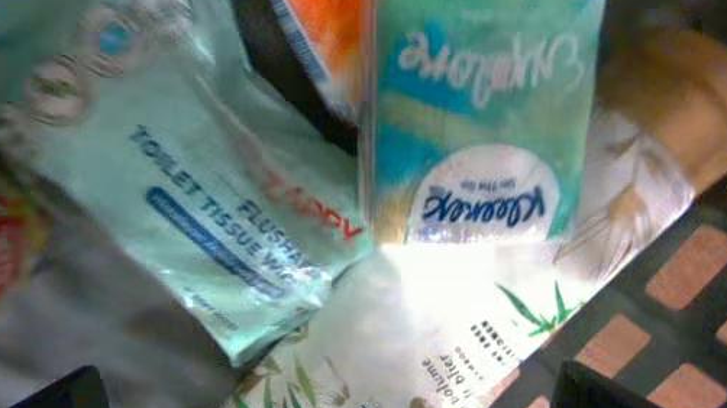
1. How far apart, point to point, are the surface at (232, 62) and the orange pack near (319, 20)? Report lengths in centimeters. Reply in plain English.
Estimated: 2.6cm.
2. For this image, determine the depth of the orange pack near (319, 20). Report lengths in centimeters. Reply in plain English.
It's about 12.7cm away.
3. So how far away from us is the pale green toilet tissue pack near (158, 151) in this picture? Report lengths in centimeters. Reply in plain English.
Around 11.9cm.
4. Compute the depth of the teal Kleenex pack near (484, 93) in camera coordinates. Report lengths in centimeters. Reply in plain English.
Its depth is about 10.1cm.
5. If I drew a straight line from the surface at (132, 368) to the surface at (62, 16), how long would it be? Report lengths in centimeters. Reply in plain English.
It comes to 12.5cm.
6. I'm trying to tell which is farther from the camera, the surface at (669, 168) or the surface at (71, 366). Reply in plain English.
Probably the surface at (71, 366).
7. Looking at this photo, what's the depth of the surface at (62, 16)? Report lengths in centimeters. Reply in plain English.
Its depth is about 10.7cm.
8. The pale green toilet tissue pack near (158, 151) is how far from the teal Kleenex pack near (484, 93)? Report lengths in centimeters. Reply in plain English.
Somewhere around 8.1cm.
